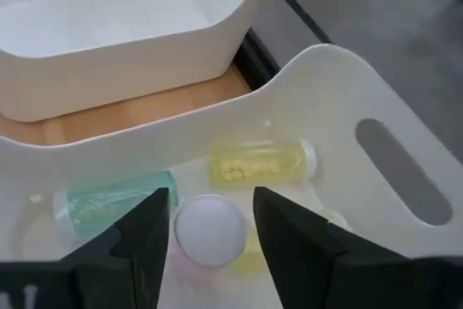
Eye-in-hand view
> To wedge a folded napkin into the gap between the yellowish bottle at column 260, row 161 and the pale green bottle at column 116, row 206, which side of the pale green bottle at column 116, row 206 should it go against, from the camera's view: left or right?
Right
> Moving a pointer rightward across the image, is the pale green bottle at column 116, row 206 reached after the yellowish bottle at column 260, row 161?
No
